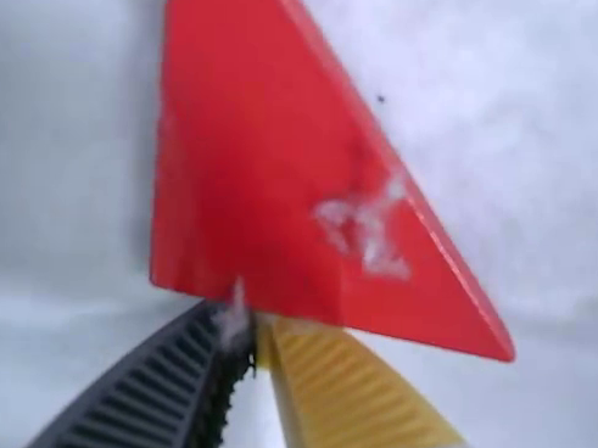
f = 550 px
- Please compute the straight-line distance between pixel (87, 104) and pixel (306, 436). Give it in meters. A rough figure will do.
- approximately 0.07 meters
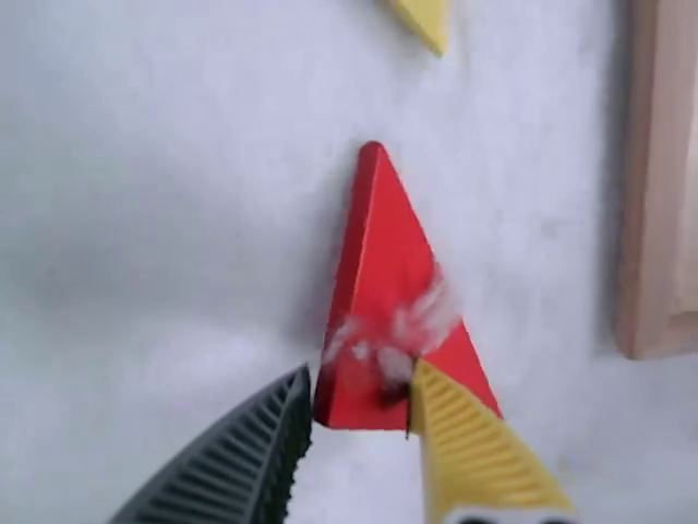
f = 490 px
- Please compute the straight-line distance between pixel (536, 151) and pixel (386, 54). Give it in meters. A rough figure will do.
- approximately 0.04 meters
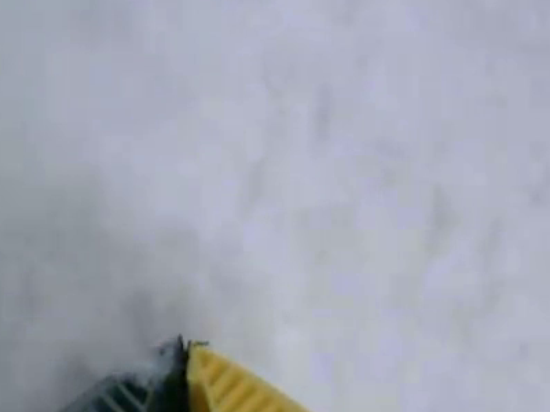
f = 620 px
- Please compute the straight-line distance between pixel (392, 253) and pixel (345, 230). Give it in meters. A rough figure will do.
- approximately 0.01 meters
